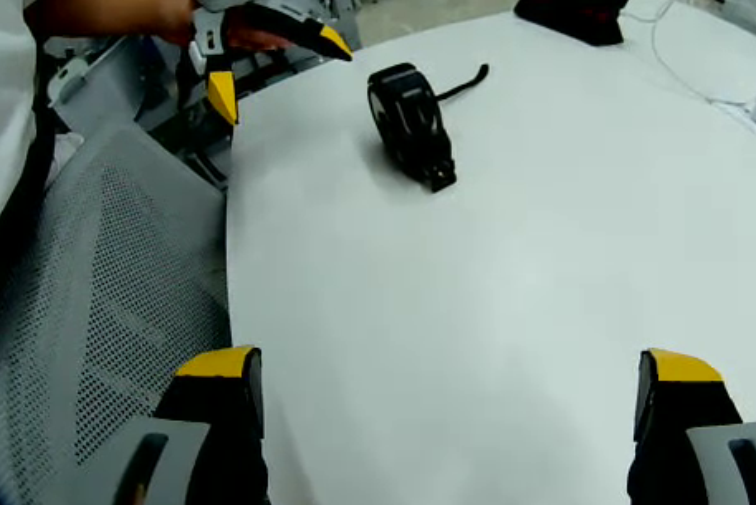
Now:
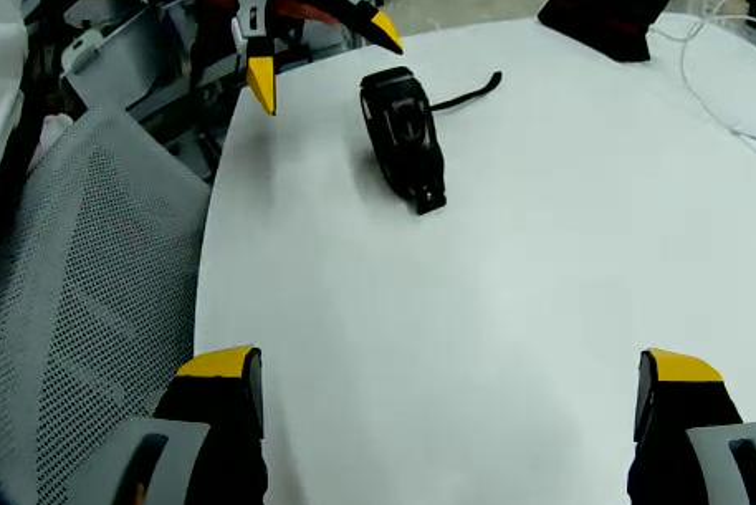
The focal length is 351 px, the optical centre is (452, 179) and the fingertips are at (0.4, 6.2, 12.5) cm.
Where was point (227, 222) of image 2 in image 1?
[248, 224]
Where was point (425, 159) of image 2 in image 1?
[435, 143]
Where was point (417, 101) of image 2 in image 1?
[424, 91]
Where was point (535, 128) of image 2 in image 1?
[525, 110]
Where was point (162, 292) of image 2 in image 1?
[190, 300]
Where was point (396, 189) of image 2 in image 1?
[409, 173]
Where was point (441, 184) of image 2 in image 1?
[451, 164]
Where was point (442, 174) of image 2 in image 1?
[450, 155]
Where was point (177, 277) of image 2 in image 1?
[203, 284]
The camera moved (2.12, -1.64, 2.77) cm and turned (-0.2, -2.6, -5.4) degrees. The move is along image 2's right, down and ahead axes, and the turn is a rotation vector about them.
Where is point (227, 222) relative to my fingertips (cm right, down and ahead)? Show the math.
Match in image 1: (248, 224)
Lens distortion: too large to triangulate
Depth ≈ 26.5 cm
Right of the camera ≈ -20.0 cm
Down from the camera ≈ 3.9 cm
Offset = (right, down, depth) − fingertips = (-20.0, 3.9, 26.5) − (0.4, 6.2, 12.5) = (-20.4, -2.3, 14.0) cm
Is that point where the fingertips would close? no
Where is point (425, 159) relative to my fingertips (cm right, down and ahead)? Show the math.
Match in image 1: (435, 143)
Lens distortion: small
Without the rotation = (435, 143) rotated by (0.2, 2.6, 5.4) degrees = (454, 141)
Parallax in x = 454 − 425 = 29 px
Pixels from centre = 454 − 452 = 2 px
Depth = (focal length × move right − pixels from centre × move ahead) / parallax = (351 × 2.12 − 2 × 2.77) / 29 = (744.12 − 5.54) / 29 = 738.58 / 29 = 25.5 cm
Right of the camera = (x − centre x) × depth / focal length = (425 − 452) × 25.5 / 351 = -2.0 cm
Down from the camera = (y − centre y) × depth / focal length = (159 − 179) × 25.5 / 351 = -1.5 cm
Offset = (right, down, depth) − fingertips = (-2.0, -1.5, 25.5) − (0.4, 6.2, 12.5) = (-2.4, -7.7, 13.0) cm
Is that point where the fingertips would close? no
